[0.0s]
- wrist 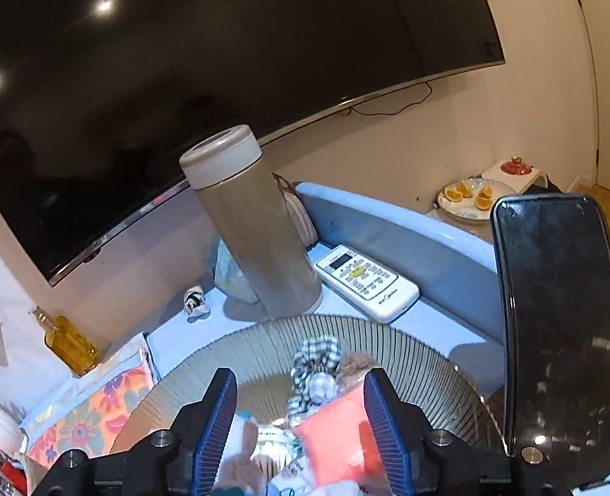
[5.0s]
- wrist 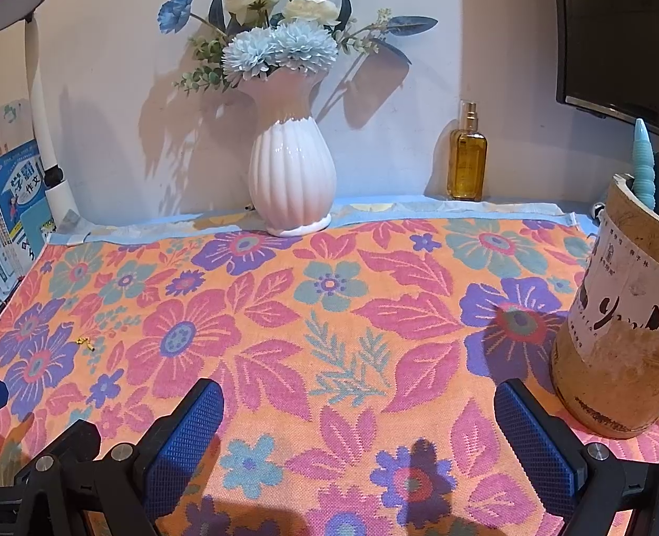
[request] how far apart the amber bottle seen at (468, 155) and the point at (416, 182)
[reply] 8.3 cm.
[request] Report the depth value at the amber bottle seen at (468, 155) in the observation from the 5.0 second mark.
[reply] 36.6 cm.
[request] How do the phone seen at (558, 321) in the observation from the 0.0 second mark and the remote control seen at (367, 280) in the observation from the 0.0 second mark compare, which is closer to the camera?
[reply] The phone.
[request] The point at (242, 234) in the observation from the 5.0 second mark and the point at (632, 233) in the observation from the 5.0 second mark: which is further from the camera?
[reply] The point at (242, 234) in the observation from the 5.0 second mark.
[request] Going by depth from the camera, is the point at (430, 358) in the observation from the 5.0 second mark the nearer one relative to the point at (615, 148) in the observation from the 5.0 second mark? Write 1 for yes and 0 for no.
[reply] 1
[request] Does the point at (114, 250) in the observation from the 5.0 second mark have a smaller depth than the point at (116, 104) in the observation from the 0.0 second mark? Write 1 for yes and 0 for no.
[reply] 0
